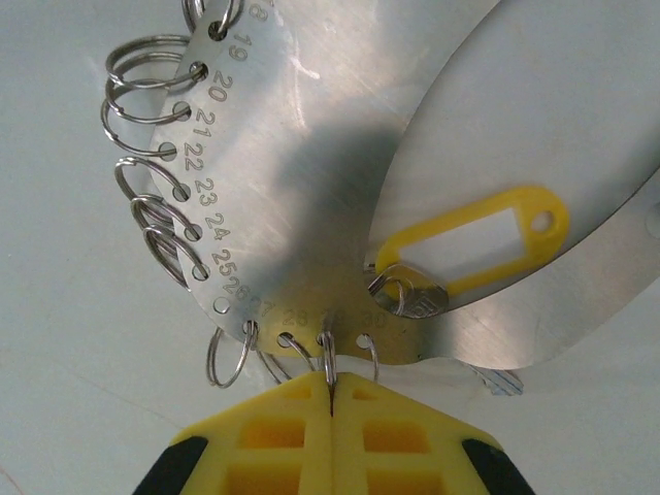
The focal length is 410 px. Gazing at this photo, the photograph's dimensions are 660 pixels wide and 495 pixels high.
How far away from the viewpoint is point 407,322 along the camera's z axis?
0.341 feet

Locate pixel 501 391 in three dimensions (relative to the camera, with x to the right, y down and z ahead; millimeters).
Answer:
(49, 40, 113)

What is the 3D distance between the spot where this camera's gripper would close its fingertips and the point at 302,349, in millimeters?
15

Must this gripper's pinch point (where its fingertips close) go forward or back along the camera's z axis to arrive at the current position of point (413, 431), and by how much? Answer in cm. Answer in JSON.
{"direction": "back", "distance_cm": 2.3}

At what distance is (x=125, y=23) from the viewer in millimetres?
99

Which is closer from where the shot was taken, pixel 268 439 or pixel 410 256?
pixel 268 439

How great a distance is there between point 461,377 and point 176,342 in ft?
0.271

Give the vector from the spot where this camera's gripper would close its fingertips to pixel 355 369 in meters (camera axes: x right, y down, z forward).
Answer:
(0.006, 0.001, 0.020)

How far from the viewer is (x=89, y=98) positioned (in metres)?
0.104

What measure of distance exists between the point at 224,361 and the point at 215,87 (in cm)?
7.6

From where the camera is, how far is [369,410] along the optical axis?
0.240 feet

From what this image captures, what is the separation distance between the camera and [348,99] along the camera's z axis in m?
0.085

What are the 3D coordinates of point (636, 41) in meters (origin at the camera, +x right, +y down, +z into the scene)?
(0.070, -0.046, 0.091)

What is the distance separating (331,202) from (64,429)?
0.386ft

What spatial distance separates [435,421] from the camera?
7.0 centimetres

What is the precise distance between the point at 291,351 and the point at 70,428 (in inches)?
3.34

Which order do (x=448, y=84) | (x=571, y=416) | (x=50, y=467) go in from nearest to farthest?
(x=448, y=84), (x=571, y=416), (x=50, y=467)

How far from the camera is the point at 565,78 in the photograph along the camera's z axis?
0.307 feet

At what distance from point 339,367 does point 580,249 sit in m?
0.070

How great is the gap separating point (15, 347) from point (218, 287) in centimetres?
7.7

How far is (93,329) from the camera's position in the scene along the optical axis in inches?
4.75

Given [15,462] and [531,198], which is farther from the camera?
[15,462]

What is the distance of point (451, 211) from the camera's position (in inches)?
4.04

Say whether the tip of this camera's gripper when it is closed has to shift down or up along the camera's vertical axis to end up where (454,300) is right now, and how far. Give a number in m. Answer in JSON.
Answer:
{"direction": "up", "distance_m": 0.020}

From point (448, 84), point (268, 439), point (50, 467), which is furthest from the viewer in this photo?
point (50, 467)

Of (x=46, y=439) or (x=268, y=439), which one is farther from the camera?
(x=46, y=439)

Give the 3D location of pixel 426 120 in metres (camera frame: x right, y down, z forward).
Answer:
(0.023, -0.030, 0.096)
